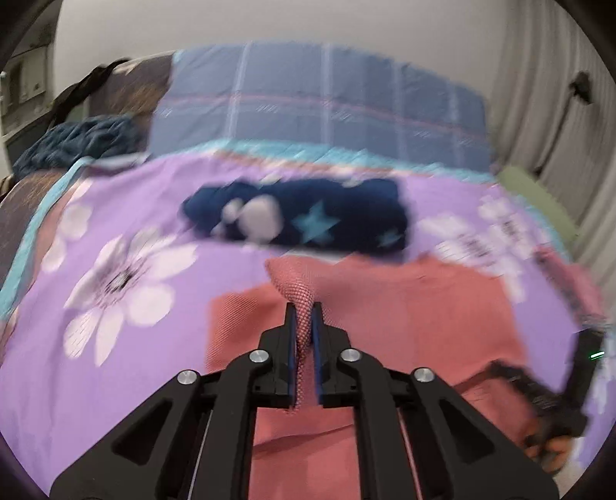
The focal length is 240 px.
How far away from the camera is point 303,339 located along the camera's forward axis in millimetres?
103

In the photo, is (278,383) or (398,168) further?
(398,168)

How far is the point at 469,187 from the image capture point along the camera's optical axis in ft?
1.96

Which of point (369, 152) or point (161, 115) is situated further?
point (369, 152)

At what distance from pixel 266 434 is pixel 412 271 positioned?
0.25m

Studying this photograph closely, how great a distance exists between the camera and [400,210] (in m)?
0.28

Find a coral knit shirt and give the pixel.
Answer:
(404, 308)

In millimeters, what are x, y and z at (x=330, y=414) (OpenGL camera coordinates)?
(21, -139, -166)

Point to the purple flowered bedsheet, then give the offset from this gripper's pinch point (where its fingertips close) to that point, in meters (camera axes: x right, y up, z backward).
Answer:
(116, 346), offset (-0.212, -0.073, -0.056)

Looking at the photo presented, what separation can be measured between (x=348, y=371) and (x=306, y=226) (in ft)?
0.81

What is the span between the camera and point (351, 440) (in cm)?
15.0

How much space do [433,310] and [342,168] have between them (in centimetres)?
51.7

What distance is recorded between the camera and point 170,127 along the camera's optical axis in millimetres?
585

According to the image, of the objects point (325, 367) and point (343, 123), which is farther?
point (343, 123)

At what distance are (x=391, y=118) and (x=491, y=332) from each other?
2.701 feet

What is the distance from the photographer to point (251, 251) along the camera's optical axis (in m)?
0.33

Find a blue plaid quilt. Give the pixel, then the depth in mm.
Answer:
(327,108), 710 mm

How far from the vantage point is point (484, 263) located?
1.064 ft

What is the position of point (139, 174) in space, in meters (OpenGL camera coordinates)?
(-0.360, 0.166, -0.405)

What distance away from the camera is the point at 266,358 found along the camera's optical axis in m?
0.07
